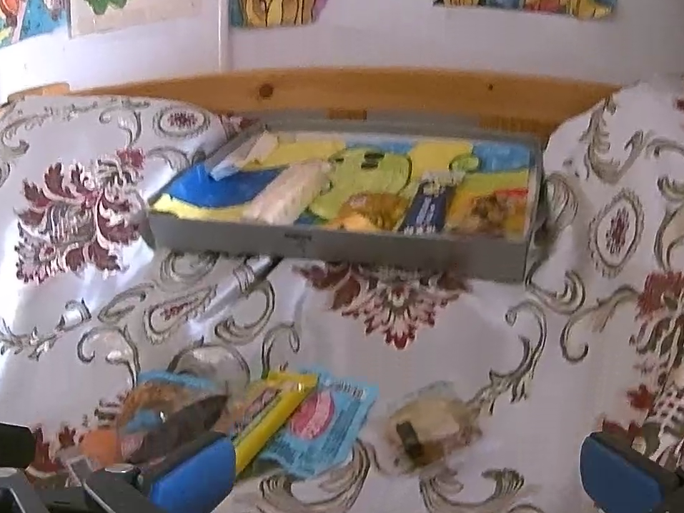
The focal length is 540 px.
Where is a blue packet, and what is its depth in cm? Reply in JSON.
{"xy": [312, 442], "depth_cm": 31.9}
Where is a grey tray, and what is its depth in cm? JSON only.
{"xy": [471, 256], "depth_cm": 39.6}
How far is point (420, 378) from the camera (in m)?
0.35
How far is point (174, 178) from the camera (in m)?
0.51
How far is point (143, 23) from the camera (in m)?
0.65
